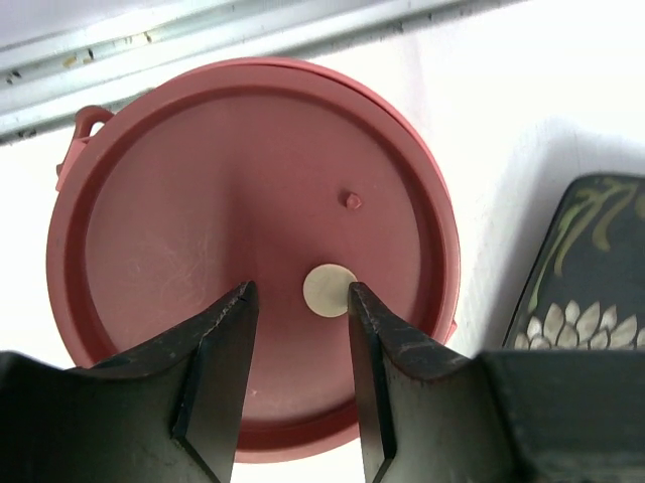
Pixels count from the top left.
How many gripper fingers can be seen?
Two fingers
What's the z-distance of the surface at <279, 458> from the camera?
Roughly 0.158 m.
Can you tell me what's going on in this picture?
A pair of dark gripper fingers is positioned over a round, reddish lid-like object with a small pale disc on it, beside a dark item with a floral design on a white surface.
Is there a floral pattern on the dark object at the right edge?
Yes, it has a pale flower design with petals.
